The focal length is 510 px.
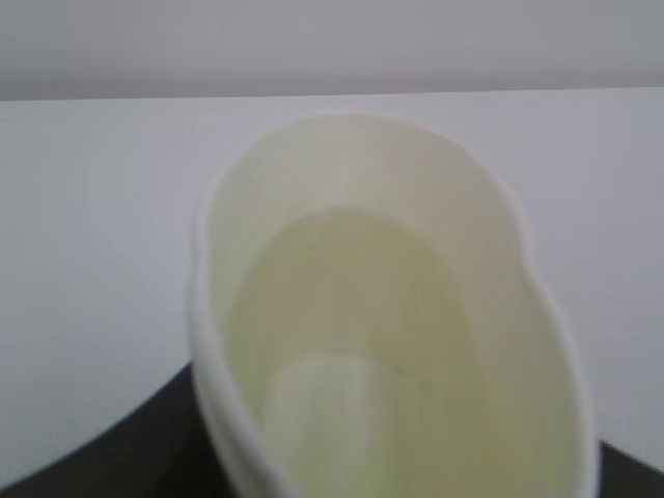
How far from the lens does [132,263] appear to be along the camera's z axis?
208 millimetres

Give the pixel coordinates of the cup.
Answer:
(395, 312)

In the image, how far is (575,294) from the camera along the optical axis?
20.7cm

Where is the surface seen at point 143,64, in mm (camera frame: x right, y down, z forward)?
(-122, -108, 332)

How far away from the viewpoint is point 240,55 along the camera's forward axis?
1.100 ft

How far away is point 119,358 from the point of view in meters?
0.172

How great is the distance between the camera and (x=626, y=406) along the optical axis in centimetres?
16.7

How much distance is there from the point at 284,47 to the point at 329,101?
45 millimetres

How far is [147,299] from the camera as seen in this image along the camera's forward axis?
19.4cm

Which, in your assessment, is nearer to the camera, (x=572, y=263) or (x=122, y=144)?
(x=572, y=263)

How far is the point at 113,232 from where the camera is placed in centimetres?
22.3

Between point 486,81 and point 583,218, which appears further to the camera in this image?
point 486,81

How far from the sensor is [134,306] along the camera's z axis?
0.190 m

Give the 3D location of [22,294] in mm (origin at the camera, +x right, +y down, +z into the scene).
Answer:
(-116, 23, 192)

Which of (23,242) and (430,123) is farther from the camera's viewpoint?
(430,123)

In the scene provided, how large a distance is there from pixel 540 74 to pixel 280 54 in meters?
0.190

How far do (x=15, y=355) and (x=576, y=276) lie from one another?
21.3 centimetres

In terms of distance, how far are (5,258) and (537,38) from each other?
0.343 metres
